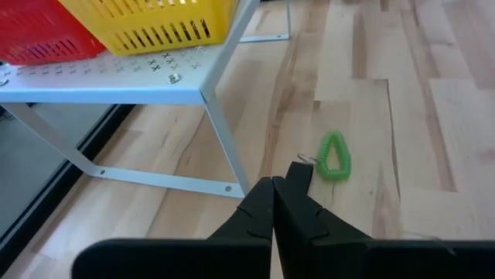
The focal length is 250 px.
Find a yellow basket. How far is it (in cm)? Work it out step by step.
Location: (138, 26)
Endpoints: (86, 27), (229, 27)
Apparent size = 229 - 86 = 143 px
Actual size ≈ 9.8 cm
Depth = focal length * actual size / apparent size = 250 * 9.8 / 143 = 17.1 cm
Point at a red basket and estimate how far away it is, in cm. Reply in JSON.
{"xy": [45, 37], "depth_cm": 19.0}
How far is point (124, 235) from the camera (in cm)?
24.9
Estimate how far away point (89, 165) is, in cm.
31.4
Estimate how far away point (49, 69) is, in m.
0.209
